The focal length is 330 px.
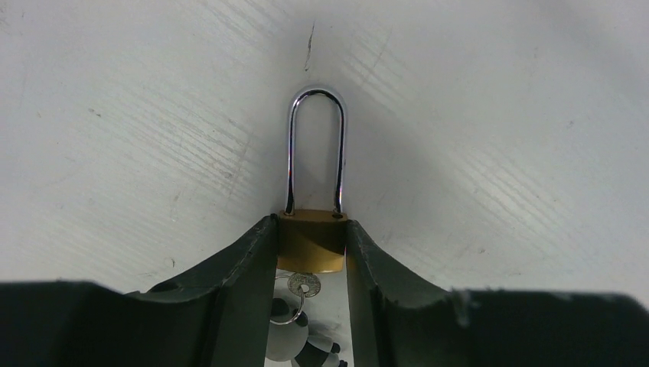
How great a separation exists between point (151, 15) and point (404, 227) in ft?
0.44

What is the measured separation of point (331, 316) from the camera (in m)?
0.18

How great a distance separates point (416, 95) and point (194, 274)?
0.10 m

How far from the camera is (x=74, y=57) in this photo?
0.12 meters

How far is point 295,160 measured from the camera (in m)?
0.14

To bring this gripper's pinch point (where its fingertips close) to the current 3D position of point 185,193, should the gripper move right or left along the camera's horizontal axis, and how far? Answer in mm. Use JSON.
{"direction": "left", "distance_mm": 56}

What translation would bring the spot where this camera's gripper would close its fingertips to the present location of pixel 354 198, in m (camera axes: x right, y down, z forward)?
(0.020, -0.012, 0.001)

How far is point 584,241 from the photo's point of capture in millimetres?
163

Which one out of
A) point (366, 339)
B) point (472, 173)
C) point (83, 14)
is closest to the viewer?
point (366, 339)

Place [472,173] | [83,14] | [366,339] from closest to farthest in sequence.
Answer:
1. [366,339]
2. [83,14]
3. [472,173]

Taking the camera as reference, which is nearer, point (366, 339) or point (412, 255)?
point (366, 339)

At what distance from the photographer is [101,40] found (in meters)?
0.12

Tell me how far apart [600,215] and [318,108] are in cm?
14.5

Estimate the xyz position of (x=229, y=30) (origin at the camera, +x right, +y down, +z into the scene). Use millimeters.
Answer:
(-34, -58, 122)

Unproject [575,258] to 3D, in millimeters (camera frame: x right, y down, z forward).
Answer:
(129, 36, 166)

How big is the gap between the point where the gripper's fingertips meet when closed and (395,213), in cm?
3.9

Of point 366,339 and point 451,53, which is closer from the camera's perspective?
point 366,339

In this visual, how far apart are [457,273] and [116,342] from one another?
0.16 metres

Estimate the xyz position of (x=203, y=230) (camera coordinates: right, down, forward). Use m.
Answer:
(-0.055, 0.020, 0.154)

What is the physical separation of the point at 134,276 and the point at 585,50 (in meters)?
0.22

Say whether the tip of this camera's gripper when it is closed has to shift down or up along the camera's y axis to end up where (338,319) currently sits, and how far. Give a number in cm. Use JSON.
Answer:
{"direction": "down", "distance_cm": 5.3}

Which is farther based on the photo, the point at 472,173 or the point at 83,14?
the point at 472,173

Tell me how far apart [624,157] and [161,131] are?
202 mm

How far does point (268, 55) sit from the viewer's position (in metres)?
0.13

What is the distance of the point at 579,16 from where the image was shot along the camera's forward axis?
0.407 ft

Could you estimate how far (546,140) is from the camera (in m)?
0.14

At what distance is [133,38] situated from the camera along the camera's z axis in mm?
122
